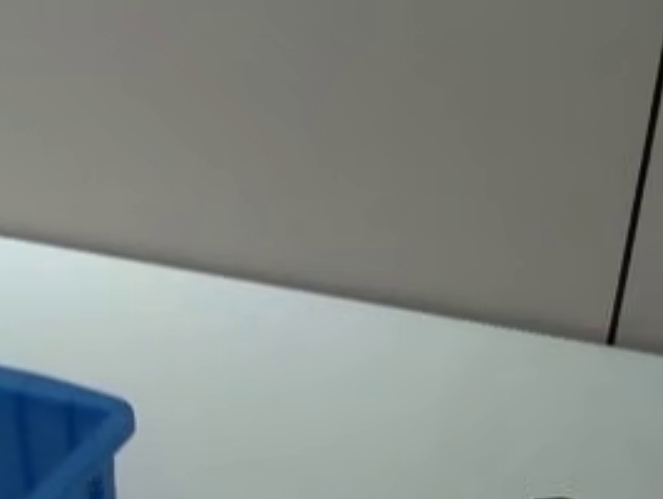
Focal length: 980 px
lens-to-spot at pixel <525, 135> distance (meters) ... 0.561
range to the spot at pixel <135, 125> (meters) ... 0.634
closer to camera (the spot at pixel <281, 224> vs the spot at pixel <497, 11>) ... spot at pixel <497, 11>
